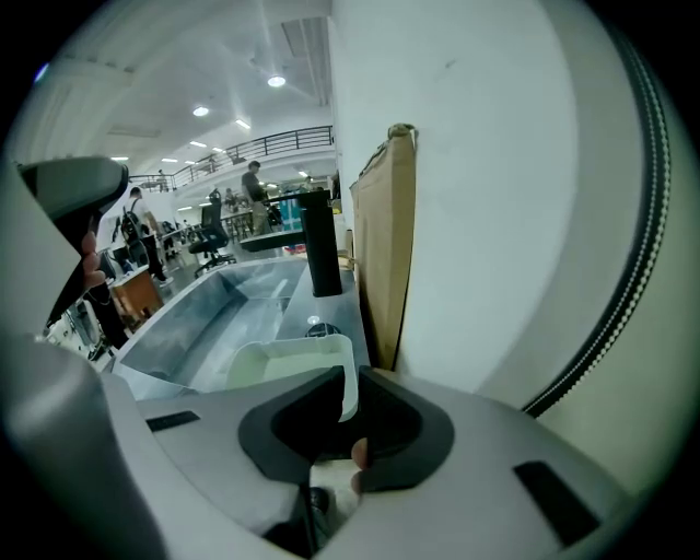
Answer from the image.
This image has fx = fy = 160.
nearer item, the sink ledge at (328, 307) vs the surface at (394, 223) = The surface at (394, 223).
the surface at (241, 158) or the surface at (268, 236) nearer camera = The surface at (268, 236).
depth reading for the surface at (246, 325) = 0.422 m.
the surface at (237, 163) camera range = 4.689 m.
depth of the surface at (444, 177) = 0.066 m.
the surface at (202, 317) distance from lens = 0.399 m.
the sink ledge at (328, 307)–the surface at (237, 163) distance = 7.549 m.
